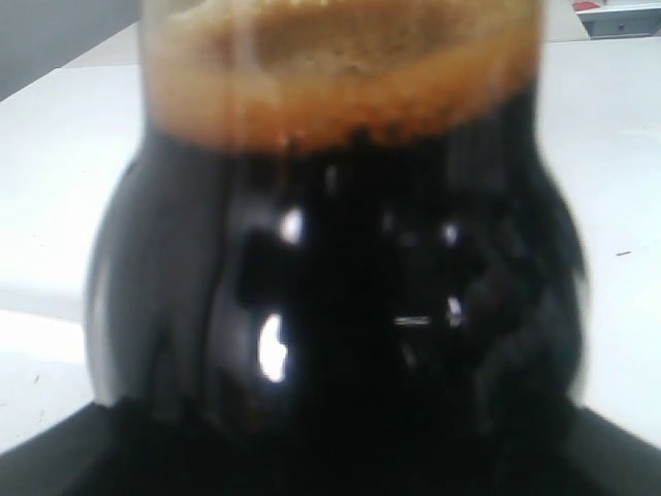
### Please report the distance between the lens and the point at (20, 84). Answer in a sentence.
It's 1087 mm away.

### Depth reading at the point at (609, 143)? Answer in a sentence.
It's 364 mm away.

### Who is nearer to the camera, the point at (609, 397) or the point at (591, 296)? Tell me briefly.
The point at (609, 397), it seems.

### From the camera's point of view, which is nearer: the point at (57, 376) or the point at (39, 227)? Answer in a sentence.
That would be the point at (57, 376).

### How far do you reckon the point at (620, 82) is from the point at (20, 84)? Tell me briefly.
Roughly 1124 mm in a straight line.

